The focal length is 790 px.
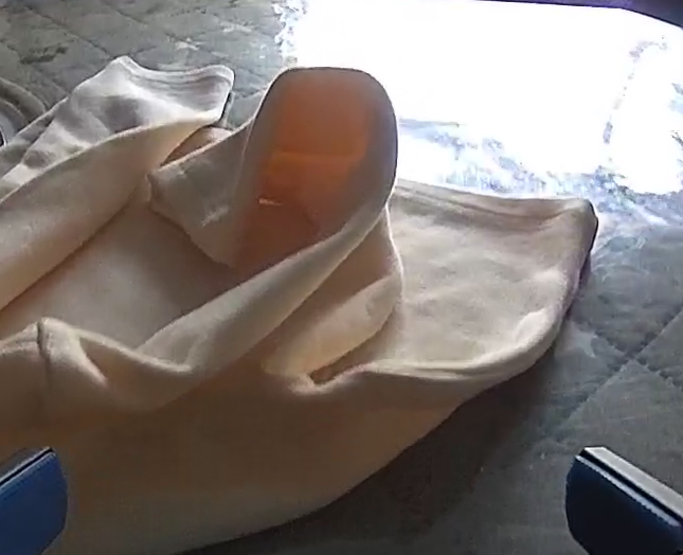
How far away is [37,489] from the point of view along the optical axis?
0.369 ft

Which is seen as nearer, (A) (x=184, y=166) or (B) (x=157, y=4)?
(A) (x=184, y=166)

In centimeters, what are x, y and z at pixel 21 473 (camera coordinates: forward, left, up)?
(11.0, 4.8, -3.0)

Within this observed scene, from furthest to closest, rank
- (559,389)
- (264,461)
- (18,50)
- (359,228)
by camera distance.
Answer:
(18,50)
(559,389)
(359,228)
(264,461)

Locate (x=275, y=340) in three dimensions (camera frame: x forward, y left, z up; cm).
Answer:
(22.9, 1.9, -1.8)

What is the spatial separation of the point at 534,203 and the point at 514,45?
256mm

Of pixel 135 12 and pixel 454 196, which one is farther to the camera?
pixel 135 12

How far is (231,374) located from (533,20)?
49.2 centimetres

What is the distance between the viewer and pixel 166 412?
0.673 ft

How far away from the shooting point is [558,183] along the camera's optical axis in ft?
1.248

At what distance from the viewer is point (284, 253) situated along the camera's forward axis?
0.290 metres

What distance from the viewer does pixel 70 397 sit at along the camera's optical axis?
0.579 ft

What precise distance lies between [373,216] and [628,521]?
0.144 metres

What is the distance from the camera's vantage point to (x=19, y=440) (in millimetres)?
174

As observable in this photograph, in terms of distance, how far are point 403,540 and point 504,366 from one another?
6.1cm

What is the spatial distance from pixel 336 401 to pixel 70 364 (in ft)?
0.237

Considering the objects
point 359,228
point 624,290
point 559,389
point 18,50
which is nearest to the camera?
point 359,228

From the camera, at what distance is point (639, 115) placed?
45.7 centimetres

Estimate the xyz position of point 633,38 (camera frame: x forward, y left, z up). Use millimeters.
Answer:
(584, -237, 191)

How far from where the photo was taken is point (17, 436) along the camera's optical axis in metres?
0.173

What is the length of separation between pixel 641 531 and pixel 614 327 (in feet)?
0.652

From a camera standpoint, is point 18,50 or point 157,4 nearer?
point 18,50

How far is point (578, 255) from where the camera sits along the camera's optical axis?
307 mm
